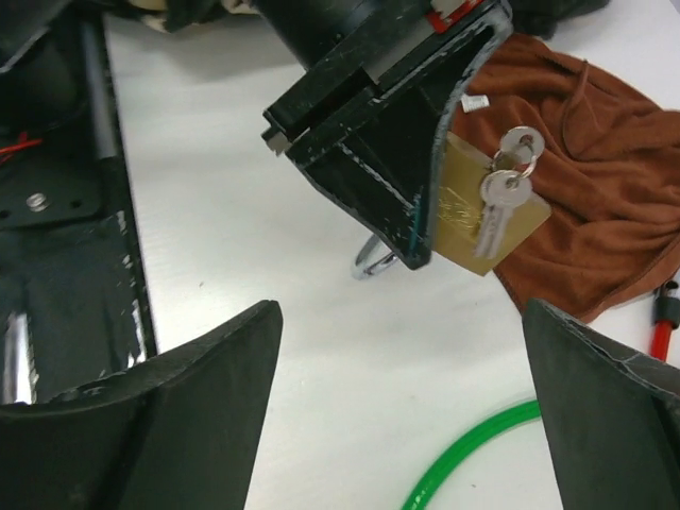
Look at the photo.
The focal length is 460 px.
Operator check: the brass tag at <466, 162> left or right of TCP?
right

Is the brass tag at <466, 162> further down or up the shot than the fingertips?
up

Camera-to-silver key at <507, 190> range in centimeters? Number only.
20.3

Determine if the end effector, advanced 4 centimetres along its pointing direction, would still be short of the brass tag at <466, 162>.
yes

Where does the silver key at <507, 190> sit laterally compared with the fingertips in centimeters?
right by 4.6

